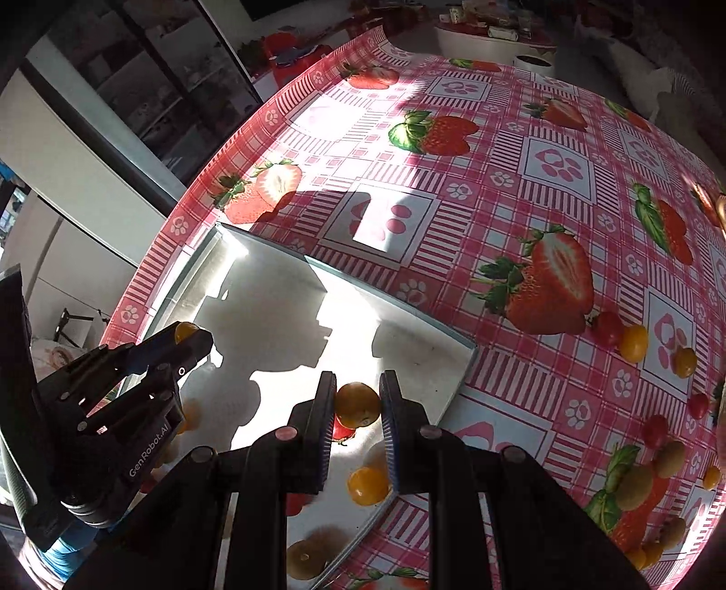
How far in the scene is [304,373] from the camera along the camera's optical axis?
0.544ft

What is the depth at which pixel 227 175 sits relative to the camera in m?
0.23

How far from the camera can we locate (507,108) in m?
0.21

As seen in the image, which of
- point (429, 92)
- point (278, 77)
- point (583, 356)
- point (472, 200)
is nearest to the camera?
point (583, 356)

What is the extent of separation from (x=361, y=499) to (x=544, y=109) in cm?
40.1

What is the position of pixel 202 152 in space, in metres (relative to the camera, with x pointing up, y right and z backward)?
(0.977, -0.950, -1.341)

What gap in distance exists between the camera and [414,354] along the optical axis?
0.15 metres

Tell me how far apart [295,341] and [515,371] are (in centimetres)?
13.4

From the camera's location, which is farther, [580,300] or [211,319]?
[211,319]

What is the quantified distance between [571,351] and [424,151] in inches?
7.85

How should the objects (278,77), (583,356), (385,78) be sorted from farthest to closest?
(278,77) > (385,78) > (583,356)

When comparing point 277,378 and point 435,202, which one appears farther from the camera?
point 435,202

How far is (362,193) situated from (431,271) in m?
0.09

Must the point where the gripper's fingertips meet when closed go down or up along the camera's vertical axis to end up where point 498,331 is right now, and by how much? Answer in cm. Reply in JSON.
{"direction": "up", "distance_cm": 2.4}

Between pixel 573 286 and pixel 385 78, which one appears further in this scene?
pixel 385 78

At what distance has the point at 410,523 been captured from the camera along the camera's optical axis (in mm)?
119

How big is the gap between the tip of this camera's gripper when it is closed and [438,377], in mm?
47

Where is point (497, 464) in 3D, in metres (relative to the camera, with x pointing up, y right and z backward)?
(-0.043, 0.040, -0.062)

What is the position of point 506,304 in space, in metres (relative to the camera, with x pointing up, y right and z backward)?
(0.004, 0.090, -0.151)

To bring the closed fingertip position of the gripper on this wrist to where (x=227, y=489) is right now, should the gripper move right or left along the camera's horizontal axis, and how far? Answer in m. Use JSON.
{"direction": "left", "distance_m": 0.036}

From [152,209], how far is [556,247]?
1.39 m

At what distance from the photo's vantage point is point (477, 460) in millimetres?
65

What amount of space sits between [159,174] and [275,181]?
44.50 inches

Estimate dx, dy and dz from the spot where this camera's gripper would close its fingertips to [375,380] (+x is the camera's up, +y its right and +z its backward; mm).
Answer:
(-3, 10, -24)

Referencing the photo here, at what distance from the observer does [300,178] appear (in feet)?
0.79

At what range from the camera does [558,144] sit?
18.1 centimetres

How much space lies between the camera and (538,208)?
0.17 m
